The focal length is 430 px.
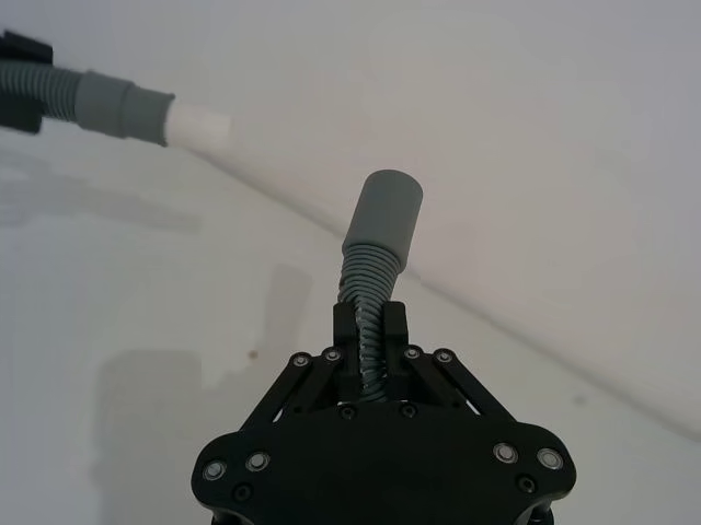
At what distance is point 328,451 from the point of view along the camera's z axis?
0.106m

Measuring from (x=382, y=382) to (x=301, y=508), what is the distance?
0.208ft

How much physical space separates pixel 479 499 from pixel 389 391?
5.5 cm

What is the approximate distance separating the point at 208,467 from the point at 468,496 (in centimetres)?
6.1

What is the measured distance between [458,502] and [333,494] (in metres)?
0.027

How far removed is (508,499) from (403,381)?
55 mm

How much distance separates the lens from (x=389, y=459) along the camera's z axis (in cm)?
10.3

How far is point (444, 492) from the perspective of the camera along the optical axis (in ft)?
0.313

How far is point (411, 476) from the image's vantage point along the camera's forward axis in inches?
3.90

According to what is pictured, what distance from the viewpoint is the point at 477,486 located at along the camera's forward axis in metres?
0.097

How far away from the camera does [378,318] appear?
15.9 cm

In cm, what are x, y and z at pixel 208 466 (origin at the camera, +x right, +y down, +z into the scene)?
(-3.5, 4.9, 10.3)

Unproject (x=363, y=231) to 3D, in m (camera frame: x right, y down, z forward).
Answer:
(0.004, -0.012, 0.171)

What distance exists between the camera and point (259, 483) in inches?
3.83

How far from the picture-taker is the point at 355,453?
105mm

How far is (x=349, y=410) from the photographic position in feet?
0.383

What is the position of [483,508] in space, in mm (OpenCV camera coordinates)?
(29, 54, 93)
